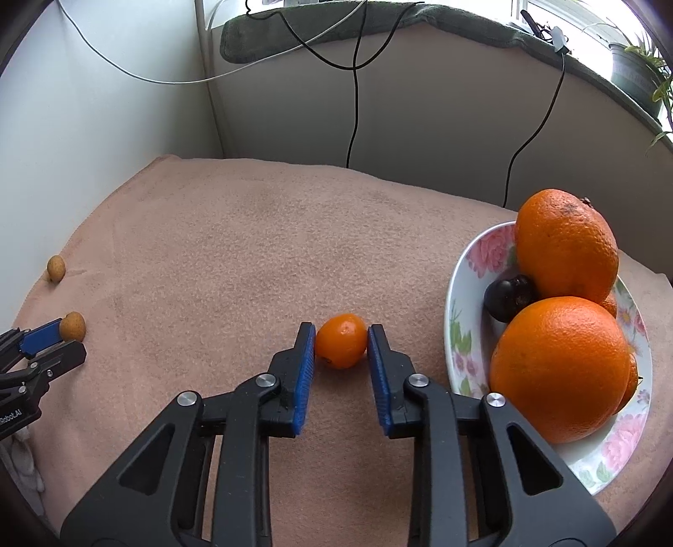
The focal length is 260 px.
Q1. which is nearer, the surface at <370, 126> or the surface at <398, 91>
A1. The surface at <398, 91>

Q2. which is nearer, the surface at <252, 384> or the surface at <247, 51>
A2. The surface at <252, 384>

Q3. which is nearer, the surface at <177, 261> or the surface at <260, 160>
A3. The surface at <177, 261>

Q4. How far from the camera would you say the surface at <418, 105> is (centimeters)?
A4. 28.1 cm

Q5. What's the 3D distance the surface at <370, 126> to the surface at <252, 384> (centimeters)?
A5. 34.8 cm

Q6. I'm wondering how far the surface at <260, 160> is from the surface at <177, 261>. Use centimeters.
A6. 15.1 cm

